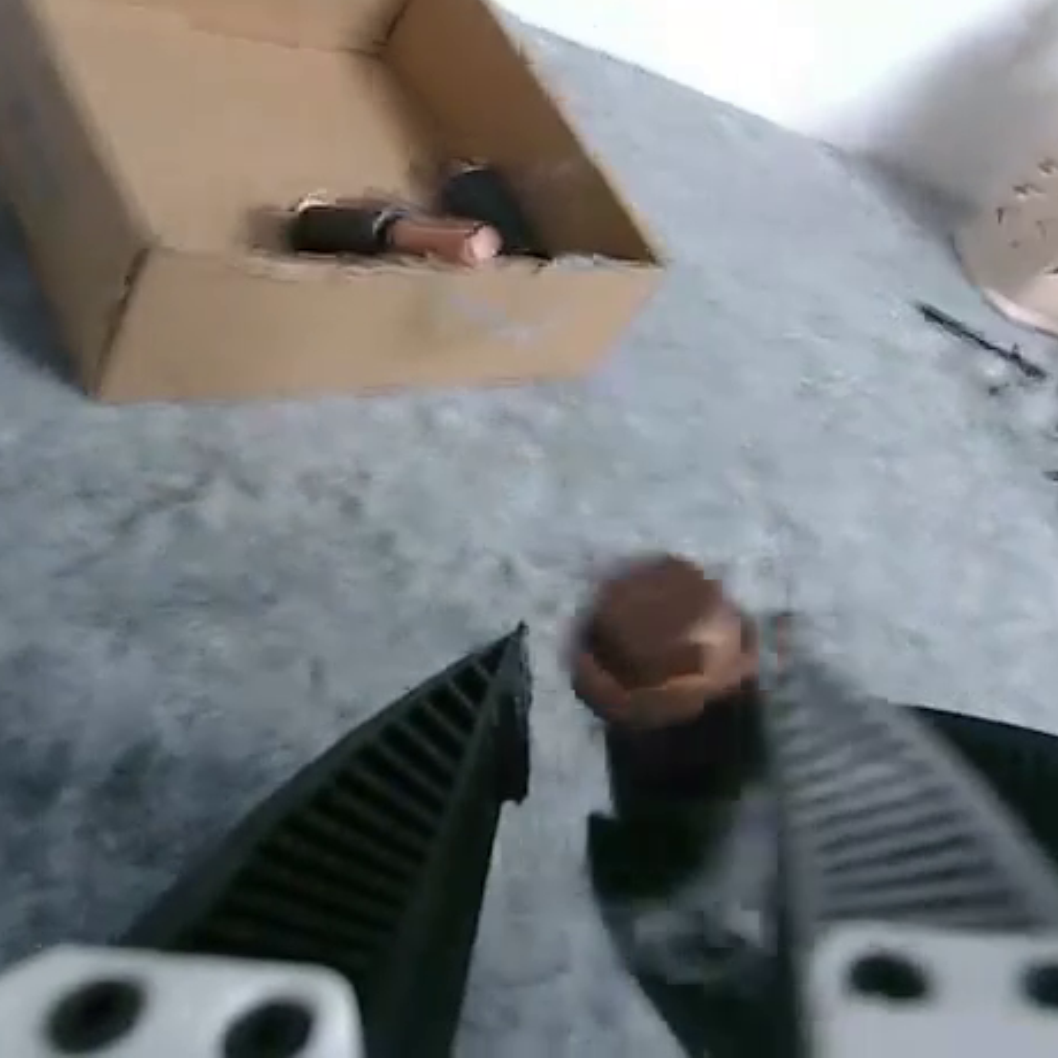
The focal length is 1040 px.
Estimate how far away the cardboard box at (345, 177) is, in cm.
27.3
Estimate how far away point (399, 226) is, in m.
0.257
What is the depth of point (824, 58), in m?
0.534
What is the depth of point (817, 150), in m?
0.562
